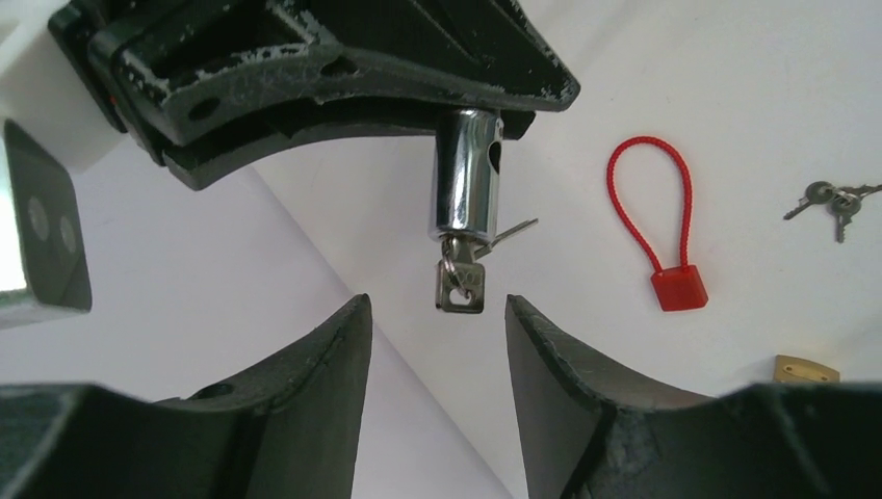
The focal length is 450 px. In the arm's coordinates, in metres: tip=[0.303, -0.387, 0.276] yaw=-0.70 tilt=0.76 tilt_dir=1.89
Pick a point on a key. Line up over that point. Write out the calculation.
Key: pixel (819, 191)
Going straight down, the gripper lands at: (664, 140)
Offset right in the picture: about 0.097 m
Offset up in the picture: about -0.018 m
Picture right, in the arm's axes = (cos(yaw), sin(yaw)) = (cos(-0.70), sin(-0.70)) = (0.765, -0.644)
Picture up, in the arm's axes = (-sin(yaw), cos(yaw)) = (0.644, 0.765)
Move = offset right * picture right + offset up * picture up = 0.097 * (0.765, -0.644) + (-0.018) * (0.644, 0.765) = (0.063, -0.076) m
New position = tip + move = (0.303, -0.387) + (0.063, -0.076) = (0.366, -0.463) m
Distance to move = sqrt(0.063^2 + (-0.076)^2) = 0.099 m
Already lined up (within 0.02 m)? 0.099 >= 0.02, so no
